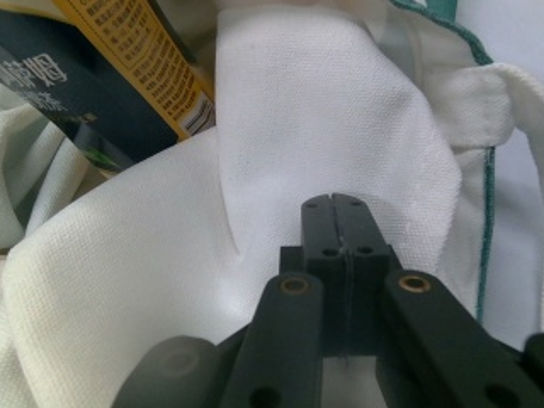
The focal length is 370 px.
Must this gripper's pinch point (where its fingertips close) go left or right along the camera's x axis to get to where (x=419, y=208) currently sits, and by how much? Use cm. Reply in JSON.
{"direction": "right", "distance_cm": 1.9}

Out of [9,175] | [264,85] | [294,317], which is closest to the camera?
[294,317]

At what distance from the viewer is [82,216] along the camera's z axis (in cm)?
10.8

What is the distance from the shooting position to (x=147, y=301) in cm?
10.1

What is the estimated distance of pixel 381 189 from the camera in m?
0.093

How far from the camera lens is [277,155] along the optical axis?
101 millimetres

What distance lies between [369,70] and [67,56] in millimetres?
75

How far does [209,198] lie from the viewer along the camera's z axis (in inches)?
4.89

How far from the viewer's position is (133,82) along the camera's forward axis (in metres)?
0.110

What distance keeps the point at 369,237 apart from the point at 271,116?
49 mm

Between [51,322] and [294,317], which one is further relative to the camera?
[51,322]

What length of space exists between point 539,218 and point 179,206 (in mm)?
130

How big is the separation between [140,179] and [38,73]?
0.126 feet

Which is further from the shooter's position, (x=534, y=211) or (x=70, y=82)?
(x=534, y=211)

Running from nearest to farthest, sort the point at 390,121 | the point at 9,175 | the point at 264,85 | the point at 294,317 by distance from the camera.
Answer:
the point at 294,317 → the point at 390,121 → the point at 264,85 → the point at 9,175

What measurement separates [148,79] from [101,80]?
0.014 m

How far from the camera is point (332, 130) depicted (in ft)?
0.313

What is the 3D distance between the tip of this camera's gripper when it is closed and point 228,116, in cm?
4.9

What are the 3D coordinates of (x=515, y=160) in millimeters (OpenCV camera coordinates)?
(98, -18, 141)

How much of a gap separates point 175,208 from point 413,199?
2.81 inches

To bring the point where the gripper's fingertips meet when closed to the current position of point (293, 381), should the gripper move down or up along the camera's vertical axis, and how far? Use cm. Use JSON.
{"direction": "down", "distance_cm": 1.8}

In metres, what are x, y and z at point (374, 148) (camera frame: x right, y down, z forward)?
(0.027, -0.014, 0.093)

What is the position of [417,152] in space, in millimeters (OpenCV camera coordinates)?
(36, -13, 89)

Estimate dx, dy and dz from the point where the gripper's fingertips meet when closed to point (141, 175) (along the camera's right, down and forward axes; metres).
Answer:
(-0.058, -0.015, 0.010)

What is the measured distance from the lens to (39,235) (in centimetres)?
10.4

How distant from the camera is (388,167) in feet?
0.304

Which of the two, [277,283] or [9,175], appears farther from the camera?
[9,175]
